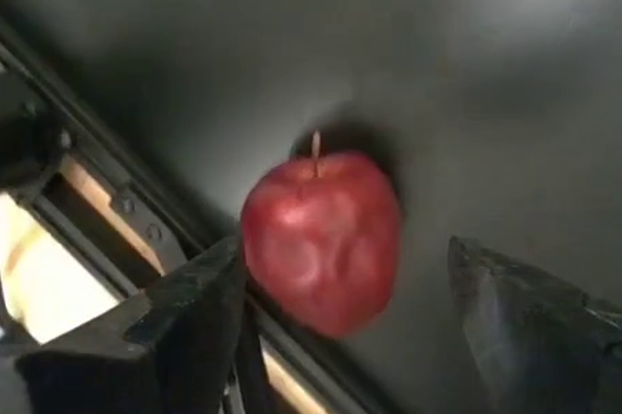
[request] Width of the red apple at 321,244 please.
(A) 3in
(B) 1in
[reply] A
